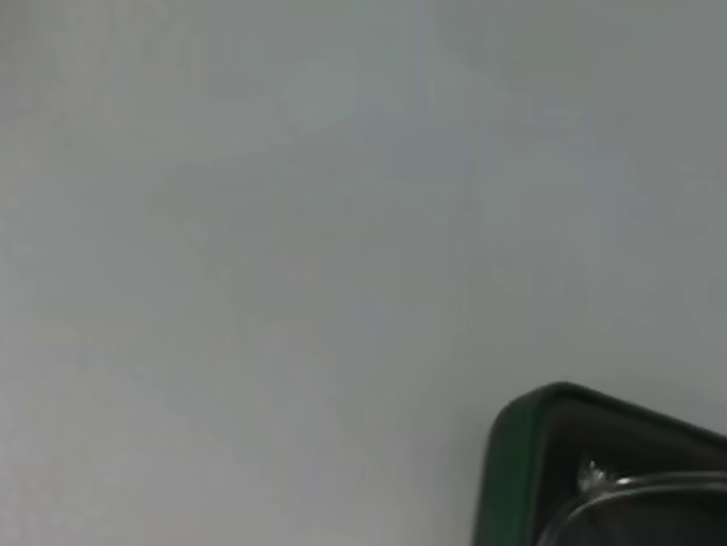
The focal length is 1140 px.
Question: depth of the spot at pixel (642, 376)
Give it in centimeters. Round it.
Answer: 25 cm or so.

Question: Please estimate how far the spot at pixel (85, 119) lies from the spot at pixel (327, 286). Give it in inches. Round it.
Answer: roughly 2 in

